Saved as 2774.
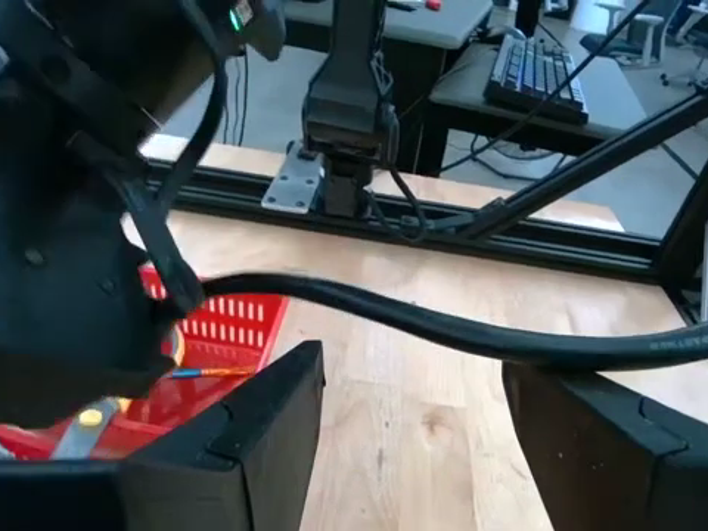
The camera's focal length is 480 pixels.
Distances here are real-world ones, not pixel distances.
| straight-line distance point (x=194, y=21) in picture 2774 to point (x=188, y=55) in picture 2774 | 10 mm |
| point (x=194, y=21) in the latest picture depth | 128 mm |
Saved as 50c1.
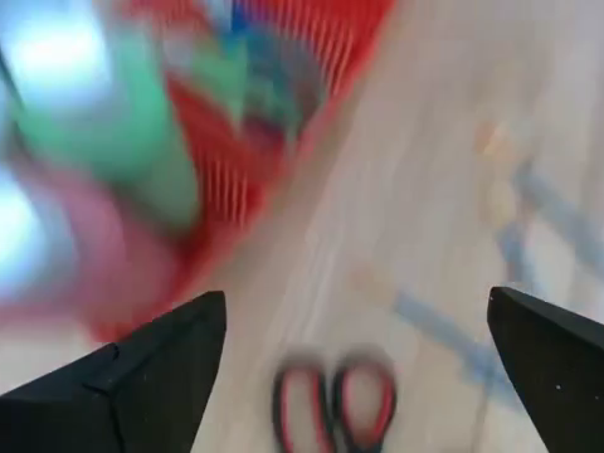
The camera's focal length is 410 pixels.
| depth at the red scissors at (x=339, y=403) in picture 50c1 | 246 mm |
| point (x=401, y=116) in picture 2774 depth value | 797 mm |
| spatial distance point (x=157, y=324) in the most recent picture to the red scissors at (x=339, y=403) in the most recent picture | 191 mm |
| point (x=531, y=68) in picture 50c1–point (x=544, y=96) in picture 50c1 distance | 29 mm |
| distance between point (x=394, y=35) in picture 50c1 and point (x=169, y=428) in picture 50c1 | 356 mm |
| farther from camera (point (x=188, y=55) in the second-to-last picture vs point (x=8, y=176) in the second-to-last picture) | Point (x=188, y=55) in the second-to-last picture |
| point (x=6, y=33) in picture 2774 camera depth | 113 mm |
